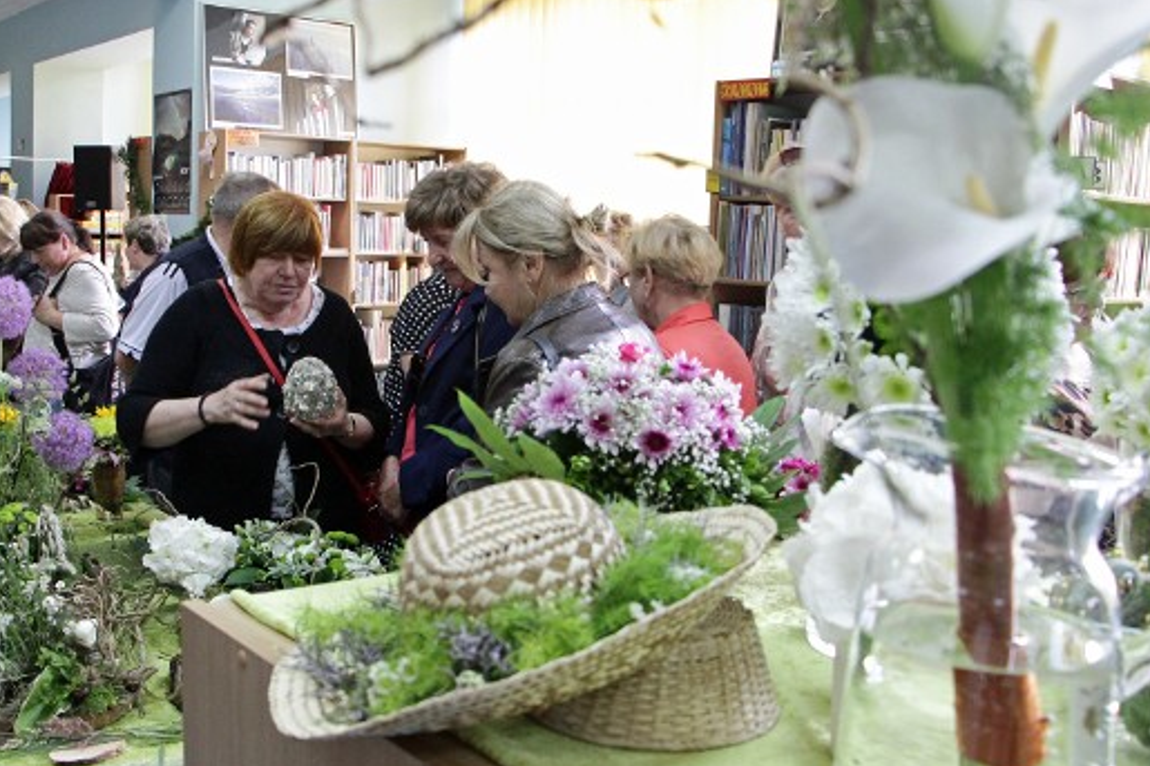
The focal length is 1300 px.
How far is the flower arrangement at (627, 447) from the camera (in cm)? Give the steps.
Edge pixels: (434, 430), (817, 470)
Actual span ≈ 38.7 cm
Span in pixels = sqrt((817 - 434)^2 + (470 - 430)^2) = 385 px
Distance from the camera = focal length * actual span / span in pixels = 1300 * 38.7 / 385 = 130.7 cm
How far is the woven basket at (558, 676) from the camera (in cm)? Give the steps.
Edge pixels: (267, 711), (776, 532)
Actual span ≈ 36.0 cm
Span in pixels = sqrt((776 - 267)^2 + (711 - 532)^2) = 540 px
Distance from the camera = focal length * actual span / span in pixels = 1300 * 36.0 / 540 = 86.7 cm
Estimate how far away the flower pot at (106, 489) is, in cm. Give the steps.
Edge pixels: (112, 457), (112, 514)
Actual span ≈ 12.6 cm
Span in pixels = 514 - 457 = 57 px
Distance from the camera = focal length * actual span / span in pixels = 1300 * 12.6 / 57 = 287.4 cm
